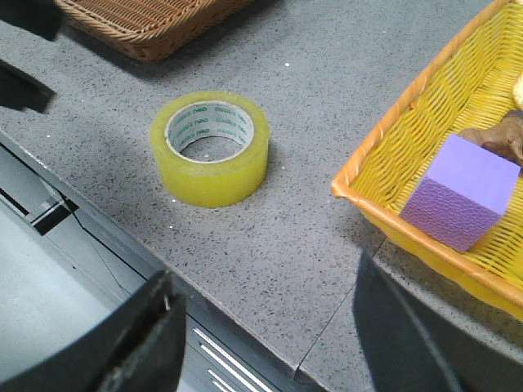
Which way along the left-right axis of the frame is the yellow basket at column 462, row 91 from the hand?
right
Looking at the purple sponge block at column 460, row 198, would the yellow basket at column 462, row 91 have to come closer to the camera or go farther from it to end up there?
closer
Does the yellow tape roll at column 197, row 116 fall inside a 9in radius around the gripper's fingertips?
no
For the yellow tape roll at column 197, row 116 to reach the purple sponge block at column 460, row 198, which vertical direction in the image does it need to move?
down
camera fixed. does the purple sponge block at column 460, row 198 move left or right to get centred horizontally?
left
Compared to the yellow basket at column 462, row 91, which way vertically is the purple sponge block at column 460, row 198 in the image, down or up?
down
